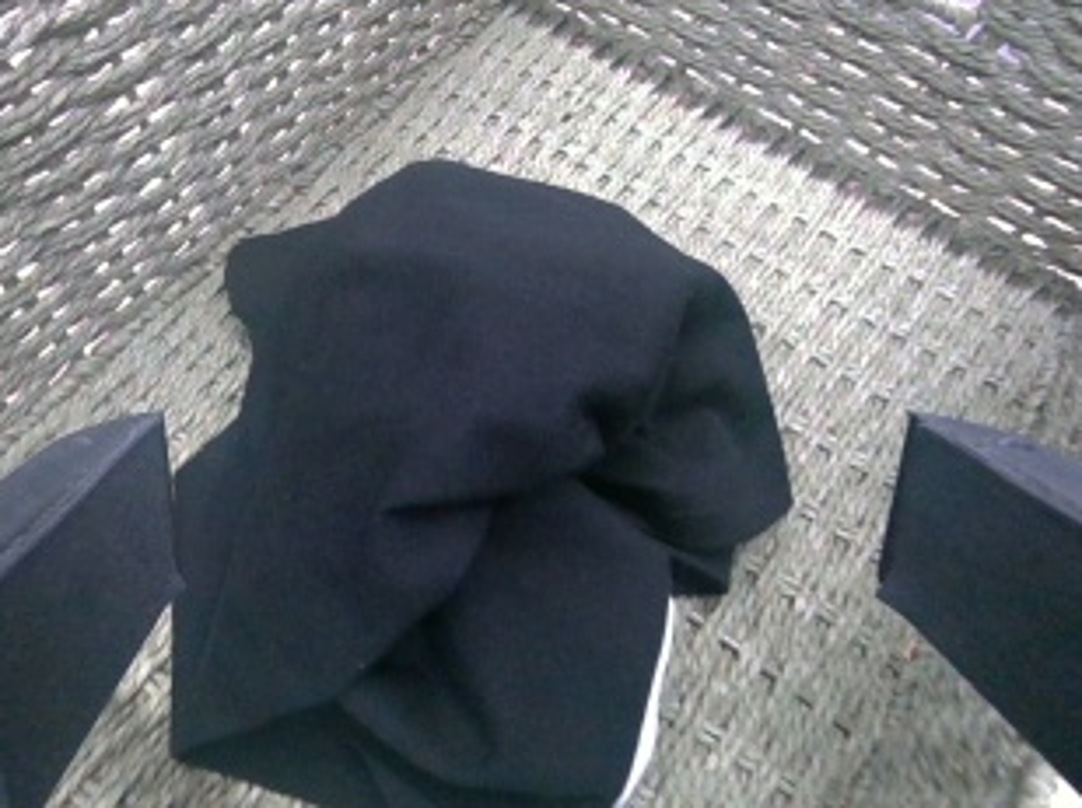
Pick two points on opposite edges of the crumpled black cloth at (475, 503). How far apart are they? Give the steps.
True span ≈ 14.5 cm
Endpoints: (211, 445), (731, 560)
Span in the image = √((731 - 211)² + (560 - 445)²) = 533 px
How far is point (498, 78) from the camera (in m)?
0.306
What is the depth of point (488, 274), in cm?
16.5
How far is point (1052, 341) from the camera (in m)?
0.258
